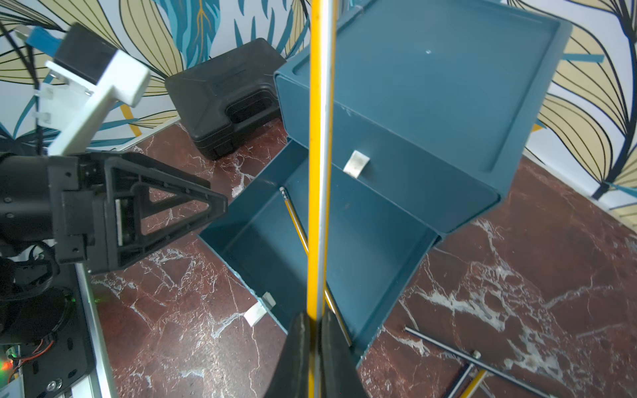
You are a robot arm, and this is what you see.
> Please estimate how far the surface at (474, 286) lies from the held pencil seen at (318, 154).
361 mm
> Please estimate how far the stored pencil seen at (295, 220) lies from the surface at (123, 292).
284 mm
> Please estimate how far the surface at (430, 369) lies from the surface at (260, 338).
219 mm
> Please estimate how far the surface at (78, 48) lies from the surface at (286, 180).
211 mm
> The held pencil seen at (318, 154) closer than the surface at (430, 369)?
yes
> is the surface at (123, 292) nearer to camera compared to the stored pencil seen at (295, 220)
no
